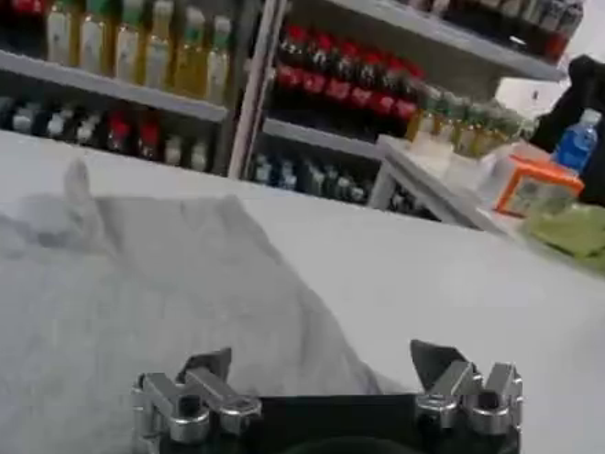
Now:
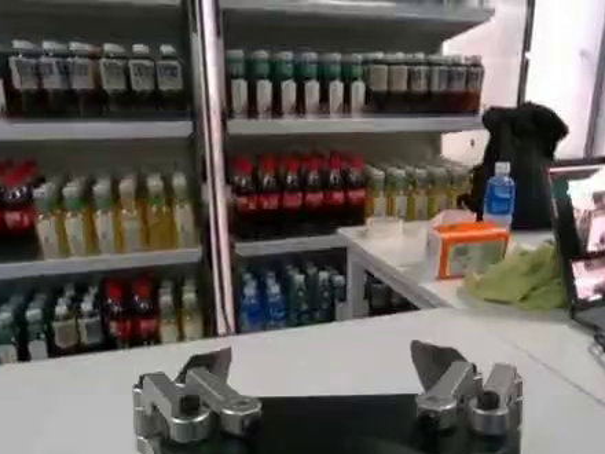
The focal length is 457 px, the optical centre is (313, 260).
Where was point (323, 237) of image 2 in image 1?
[358, 141]
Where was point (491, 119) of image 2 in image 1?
[579, 65]
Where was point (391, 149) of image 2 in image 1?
[447, 75]
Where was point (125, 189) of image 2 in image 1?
[161, 10]
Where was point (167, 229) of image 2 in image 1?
[195, 73]
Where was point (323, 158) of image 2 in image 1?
[380, 57]
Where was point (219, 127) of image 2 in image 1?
out of view
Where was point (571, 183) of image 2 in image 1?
out of view
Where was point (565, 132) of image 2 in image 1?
out of view
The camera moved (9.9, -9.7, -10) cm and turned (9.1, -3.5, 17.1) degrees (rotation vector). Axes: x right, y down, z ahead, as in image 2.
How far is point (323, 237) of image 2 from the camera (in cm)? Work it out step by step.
In image 1: (358, 141)
Lens distortion: small
Corrected for the turn = (358, 141) rotated by (-9.1, 3.5, -17.1) degrees = (359, 203)
Shift in x = 359 - 323 = 36 px
Pixels from centre = 359 - 313 = 46 px
Depth = (focal length · move right - pixels from centre · move ahead) / shift = (457 · 9.9 - 46 · (-10)) / 36 = (4524.3 - (-460)) / 36 = 4984.3 / 36 = 138.5 cm
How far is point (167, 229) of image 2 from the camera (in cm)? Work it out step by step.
In image 1: (195, 73)
Lens distortion: small
Corrected for the turn = (195, 73) rotated by (-9.1, 3.5, -17.1) degrees = (192, 190)
Shift in y = 190 - 229 = -39 px
Pixels from centre = 190 - 260 = -70 px
Depth = (focal length · move down - pixels from centre · move ahead) / shift = (457 · (-9.7) - (-70) · (-10)) / (-39) = (-4432.9 - 700) / (-39) = -5132.9 / (-39) = 131.6 cm
